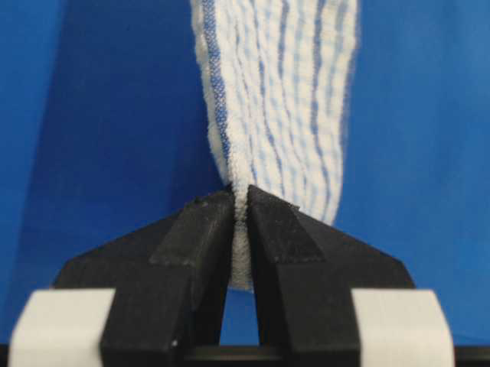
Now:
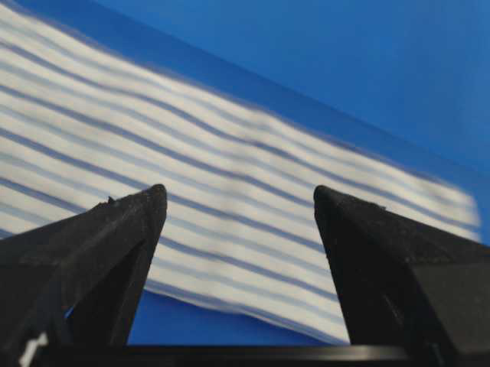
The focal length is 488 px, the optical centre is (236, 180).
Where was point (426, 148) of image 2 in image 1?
out of view
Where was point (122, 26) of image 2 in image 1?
out of view
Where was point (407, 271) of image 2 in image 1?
on the gripper
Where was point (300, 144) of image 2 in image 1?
out of view
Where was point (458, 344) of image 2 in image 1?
on the gripper
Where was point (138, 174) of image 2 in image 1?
out of view
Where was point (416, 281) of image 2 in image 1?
on the gripper
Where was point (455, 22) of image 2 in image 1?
out of view
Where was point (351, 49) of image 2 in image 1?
out of view
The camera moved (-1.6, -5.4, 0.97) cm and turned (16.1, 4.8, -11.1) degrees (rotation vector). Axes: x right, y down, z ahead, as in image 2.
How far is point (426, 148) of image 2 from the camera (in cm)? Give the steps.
In image 1: out of view, so can't triangulate
Depth ≈ 36.9 cm
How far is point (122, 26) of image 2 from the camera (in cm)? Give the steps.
In image 1: out of view, so can't triangulate
Depth ≈ 33.8 cm
